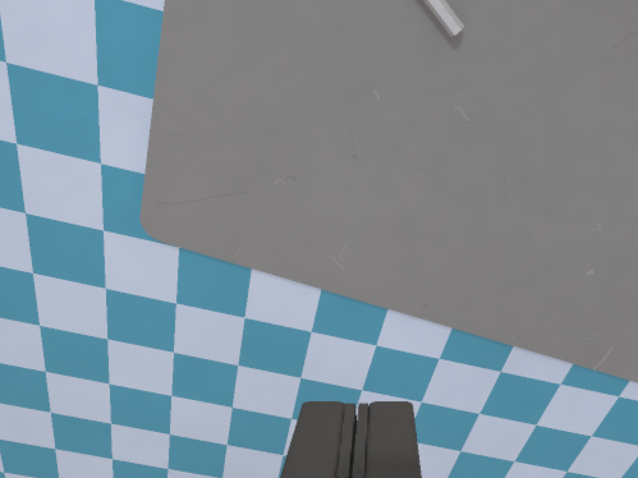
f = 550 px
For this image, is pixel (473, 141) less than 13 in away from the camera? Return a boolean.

true

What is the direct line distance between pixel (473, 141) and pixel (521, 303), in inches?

~2.7 in

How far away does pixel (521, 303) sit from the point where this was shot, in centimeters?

Roughly 19.9 cm.

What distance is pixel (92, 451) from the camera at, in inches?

About 11.1 in from the camera.

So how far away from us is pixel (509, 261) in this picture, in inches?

Pixel (509, 261) sits about 7.5 in away.

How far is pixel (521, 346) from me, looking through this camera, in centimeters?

Pixel (521, 346) sits about 21.0 cm away.

